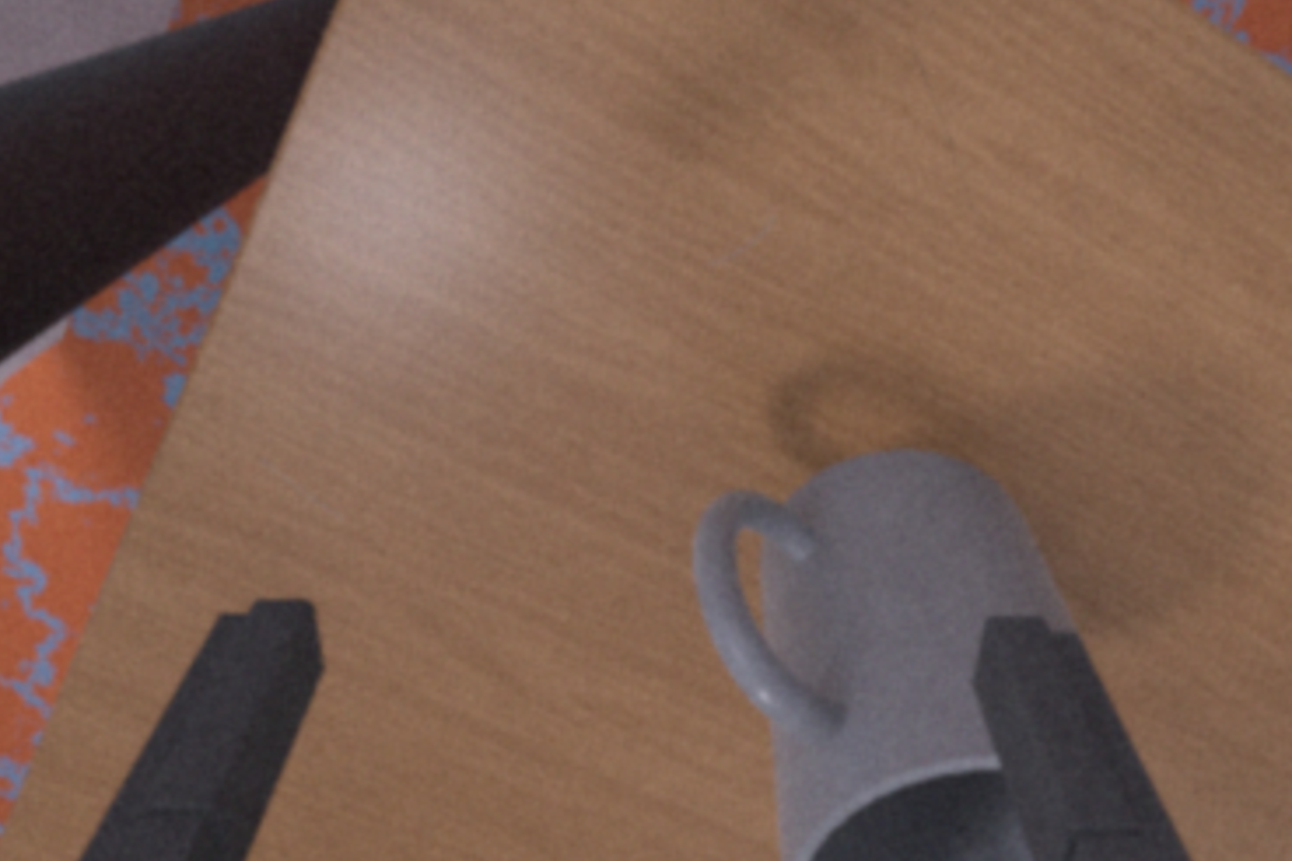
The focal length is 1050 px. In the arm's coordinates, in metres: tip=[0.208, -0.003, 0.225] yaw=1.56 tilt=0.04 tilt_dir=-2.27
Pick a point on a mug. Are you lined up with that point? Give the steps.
Mug: pixel (894, 715)
Where the gripper would land: (675, 297)
Offset right in the image: about 0.048 m
Offset up in the image: about -0.048 m
Image right, in the arm's axes = (cos(yaw), sin(yaw)) = (cos(1.56), sin(1.56)) = (0.011, 1.000)
Image up, in the arm's axes = (-sin(yaw), cos(yaw)) = (-1.000, 0.011)
Move = offset right * image right + offset up * image up = 0.048 * (0.011, 1.000) + (-0.048) * (-1.000, 0.011) = (0.049, 0.047) m
Target = tip + move = (0.208, -0.003) + (0.049, 0.047) = (0.257, 0.044) m
Length of the move = sqrt(0.049^2 + 0.047^2) = 0.068 m
Lined up (within 0.02 m)? 0.068 >= 0.02, so no
